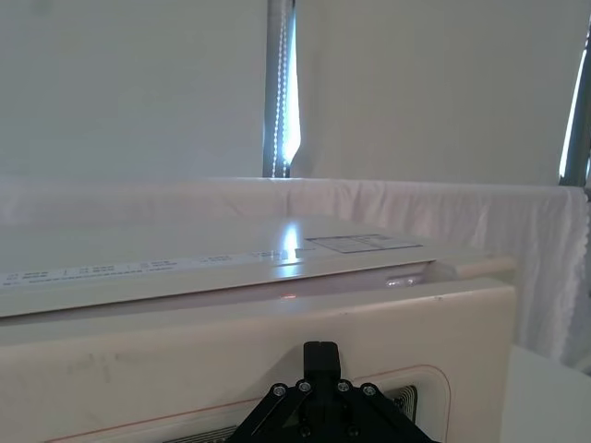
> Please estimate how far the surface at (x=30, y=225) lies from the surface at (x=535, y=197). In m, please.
1.055 meters
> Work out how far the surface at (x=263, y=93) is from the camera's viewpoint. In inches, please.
31.2 inches
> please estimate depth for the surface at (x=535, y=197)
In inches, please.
36.8 inches
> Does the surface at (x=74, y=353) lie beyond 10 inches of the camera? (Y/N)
N
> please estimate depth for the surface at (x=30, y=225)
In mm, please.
412 millimeters
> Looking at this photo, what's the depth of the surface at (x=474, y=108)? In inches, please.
41.8 inches
